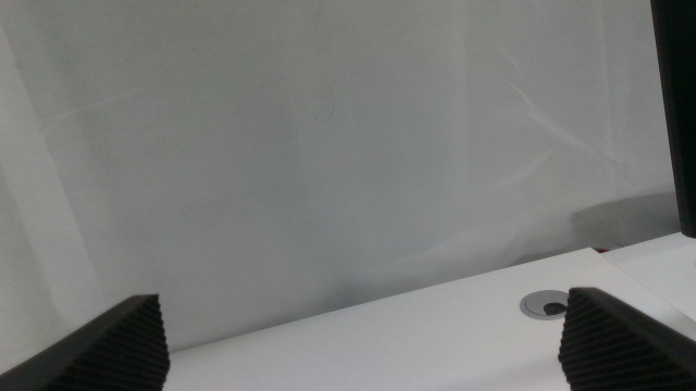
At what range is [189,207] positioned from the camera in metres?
0.573

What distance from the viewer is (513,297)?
554 mm

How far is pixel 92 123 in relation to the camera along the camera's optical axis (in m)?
0.533

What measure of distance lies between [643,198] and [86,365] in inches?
29.60

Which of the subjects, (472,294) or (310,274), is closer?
(472,294)

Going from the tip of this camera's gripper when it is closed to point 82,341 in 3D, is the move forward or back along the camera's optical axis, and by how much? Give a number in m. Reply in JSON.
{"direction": "back", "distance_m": 0.026}

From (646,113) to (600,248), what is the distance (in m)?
0.190

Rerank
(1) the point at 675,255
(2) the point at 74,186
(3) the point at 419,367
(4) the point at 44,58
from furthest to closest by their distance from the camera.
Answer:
(1) the point at 675,255
(2) the point at 74,186
(4) the point at 44,58
(3) the point at 419,367

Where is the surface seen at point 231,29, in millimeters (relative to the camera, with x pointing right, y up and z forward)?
(-118, 181, 530)

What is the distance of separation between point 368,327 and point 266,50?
33.0cm

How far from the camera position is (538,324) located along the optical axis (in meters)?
0.492

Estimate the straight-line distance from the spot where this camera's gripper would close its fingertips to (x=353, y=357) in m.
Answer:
0.414

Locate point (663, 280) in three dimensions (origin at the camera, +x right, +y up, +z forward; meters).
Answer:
(0.352, -0.090, 0.538)

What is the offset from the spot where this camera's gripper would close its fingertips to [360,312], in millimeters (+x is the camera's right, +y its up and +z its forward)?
(17, -107, 479)

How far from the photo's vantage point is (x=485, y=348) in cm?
47.5

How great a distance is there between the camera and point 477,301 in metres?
0.561

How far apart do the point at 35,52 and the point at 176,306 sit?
0.320 metres

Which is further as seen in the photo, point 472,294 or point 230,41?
point 472,294

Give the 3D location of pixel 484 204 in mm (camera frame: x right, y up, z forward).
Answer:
(187, -9, 641)

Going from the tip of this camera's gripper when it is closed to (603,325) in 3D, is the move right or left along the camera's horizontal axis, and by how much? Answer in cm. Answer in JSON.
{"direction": "right", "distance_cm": 4.6}

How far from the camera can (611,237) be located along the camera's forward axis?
68.6 centimetres

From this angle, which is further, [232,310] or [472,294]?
[232,310]

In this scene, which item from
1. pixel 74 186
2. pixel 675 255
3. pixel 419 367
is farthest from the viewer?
pixel 675 255

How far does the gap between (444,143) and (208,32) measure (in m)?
0.302

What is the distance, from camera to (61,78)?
51.6 cm

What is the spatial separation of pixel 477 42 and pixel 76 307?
1.863ft

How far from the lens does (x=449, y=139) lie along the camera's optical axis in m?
0.607
